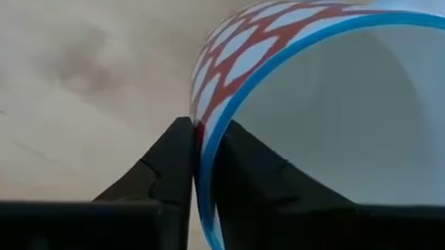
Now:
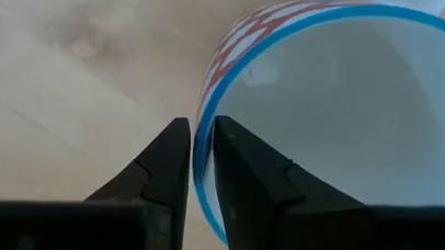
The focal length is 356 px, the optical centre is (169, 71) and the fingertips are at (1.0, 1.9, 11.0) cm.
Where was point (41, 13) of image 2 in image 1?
[40, 54]
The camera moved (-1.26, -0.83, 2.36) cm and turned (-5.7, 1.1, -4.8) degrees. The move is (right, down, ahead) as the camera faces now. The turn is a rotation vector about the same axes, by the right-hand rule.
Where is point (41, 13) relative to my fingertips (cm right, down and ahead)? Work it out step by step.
Match in image 1: (40, 54)
Lens distortion: small
Corrected for the turn = (40, 54) rotated by (5.7, -1.1, 4.8) degrees = (34, 7)
Disparity in x = 34 - 41 = -7 px, too small to triangulate
Depth by eye ≈ 21.0 cm
Right of the camera = (x - centre x) * depth / focal length = (41 - 169) * 21.0 / 356 = -7.6 cm
Down from the camera = (y - centre y) * depth / focal length = (13 - 71) * 21.0 / 356 = -3.4 cm
Offset = (right, down, depth) - fingertips = (-7.6, -3.4, 21.0) - (1.0, 1.9, 11.0) = (-8.6, -5.3, 10.0) cm
Is that point where the fingertips would close? no
